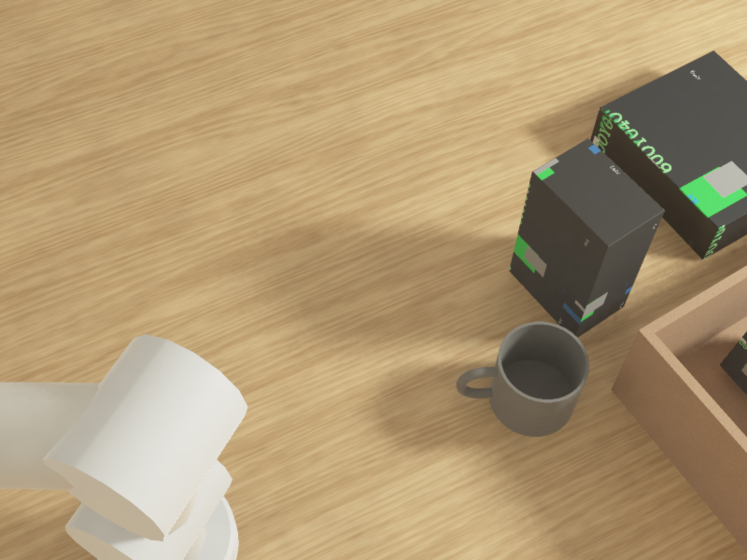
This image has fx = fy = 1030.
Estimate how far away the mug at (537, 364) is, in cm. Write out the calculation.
Real size ≈ 10.8 cm
Endpoints: (499, 419), (564, 328)
Apparent size = √((564 − 499)² + (419 − 328)²) = 112 px
Depth = focal length × real size / apparent size = 1030 × 10.8 / 112 = 99.3 cm
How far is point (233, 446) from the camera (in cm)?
98.5
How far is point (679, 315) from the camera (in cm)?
93.0
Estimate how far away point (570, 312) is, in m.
1.03
